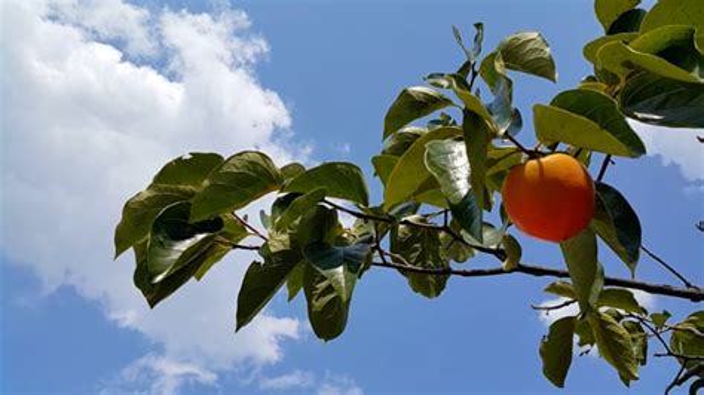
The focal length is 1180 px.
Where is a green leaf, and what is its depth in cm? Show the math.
Position in the image: (587, 123)
Edge pixels: (533, 107), (642, 141)
Size in pixels = √((642 − 533)² + (141 − 107)²) = 114 px
Actual size ≈ 8.9 cm
Distance from the camera = focal length × actual size / size in pixels = 1180 × 8.9 / 114 = 92.1 cm
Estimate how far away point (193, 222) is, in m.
1.108
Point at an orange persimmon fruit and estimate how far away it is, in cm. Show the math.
Position in the image: (550, 196)
Edge pixels: (502, 189), (593, 204)
Size in pixels = √((593 − 502)² + (204 − 189)²) = 92 px
Actual size ≈ 7.4 cm
Distance from the camera = focal length × actual size / size in pixels = 1180 × 7.4 / 92 = 94.9 cm
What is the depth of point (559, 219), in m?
0.941
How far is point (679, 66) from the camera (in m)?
0.928
